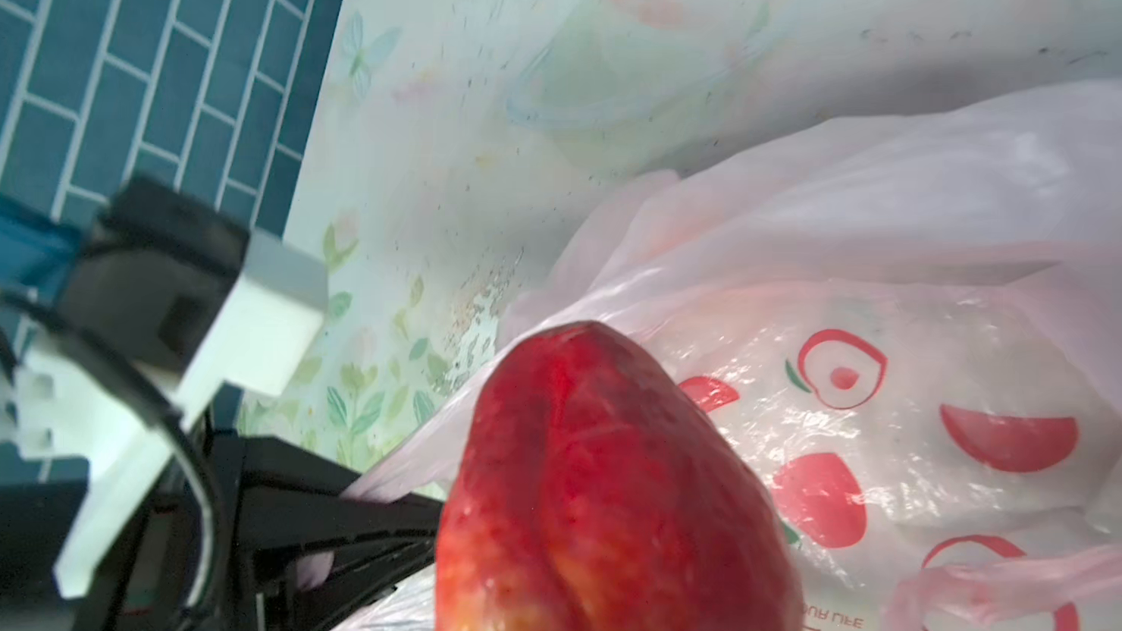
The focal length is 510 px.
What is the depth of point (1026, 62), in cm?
30.5
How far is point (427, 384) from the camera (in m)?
0.473
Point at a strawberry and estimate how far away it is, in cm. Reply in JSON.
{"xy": [616, 553], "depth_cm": 7.0}
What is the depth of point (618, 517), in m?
0.072
